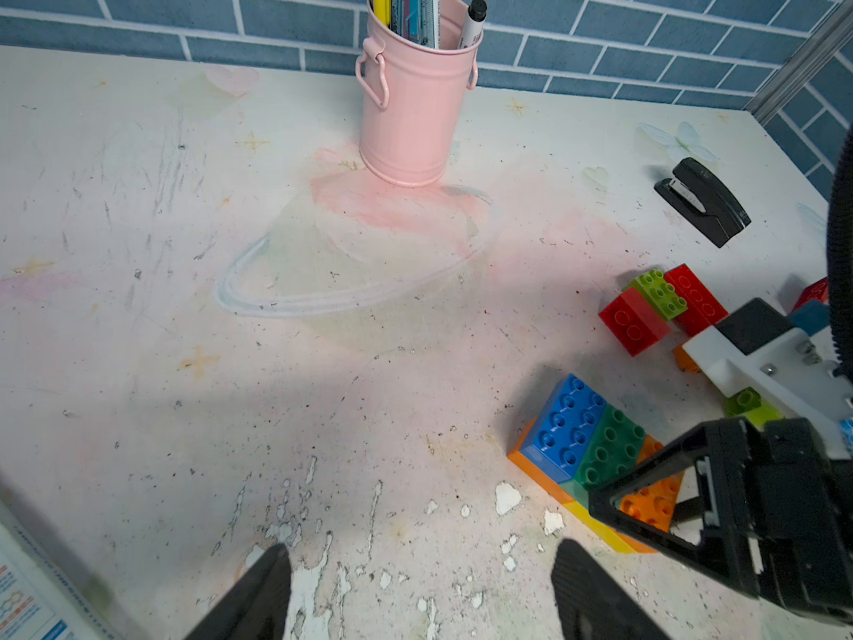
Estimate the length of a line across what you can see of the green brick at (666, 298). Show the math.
Actual size ≈ 5.2 cm
Opposite edges: (637, 276), (683, 311)
Size in the image = √((683 - 637)² + (311 - 276)²) = 58 px
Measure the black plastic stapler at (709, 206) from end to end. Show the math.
Actual size ≈ 9.7 cm
Opposite edges: (673, 170), (736, 233)
Size in the image = √((736 - 673)² + (233 - 170)²) = 89 px
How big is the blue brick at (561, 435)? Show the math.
Actual size ≈ 6.5 cm
Opposite edges: (541, 470), (589, 387)
Size in the image = √((589 - 541)² + (470 - 387)²) = 96 px
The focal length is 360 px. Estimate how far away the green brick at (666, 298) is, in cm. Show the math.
Distance = focal length × actual size / size in the image = 360 × 5.2 / 58 = 32.3 cm
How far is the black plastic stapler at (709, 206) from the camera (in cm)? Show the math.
Distance = focal length × actual size / size in the image = 360 × 9.7 / 89 = 39.2 cm
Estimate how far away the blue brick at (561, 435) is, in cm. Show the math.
Distance = focal length × actual size / size in the image = 360 × 6.5 / 96 = 24.4 cm
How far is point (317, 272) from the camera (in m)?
0.30
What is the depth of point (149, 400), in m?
0.24
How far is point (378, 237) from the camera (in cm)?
32.8
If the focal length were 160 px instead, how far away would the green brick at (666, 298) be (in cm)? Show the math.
Distance = focal length × actual size / size in the image = 160 × 5.2 / 58 = 14.3 cm
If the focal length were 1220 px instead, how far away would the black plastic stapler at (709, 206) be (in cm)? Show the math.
Distance = focal length × actual size / size in the image = 1220 × 9.7 / 89 = 133.0 cm
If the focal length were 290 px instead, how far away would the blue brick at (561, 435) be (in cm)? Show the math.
Distance = focal length × actual size / size in the image = 290 × 6.5 / 96 = 19.6 cm
